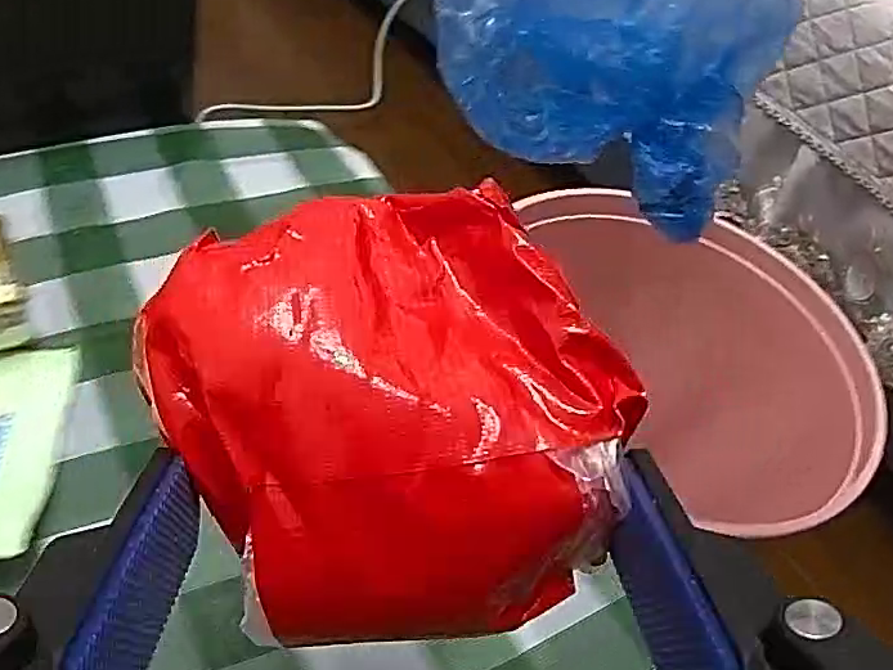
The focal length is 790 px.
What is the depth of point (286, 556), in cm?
10.1
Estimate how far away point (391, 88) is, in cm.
111.1
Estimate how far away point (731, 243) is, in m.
0.475
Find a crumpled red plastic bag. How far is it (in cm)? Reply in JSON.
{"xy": [381, 414], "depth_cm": 10.3}
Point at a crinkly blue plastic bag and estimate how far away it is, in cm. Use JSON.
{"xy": [600, 16], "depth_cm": 17.4}
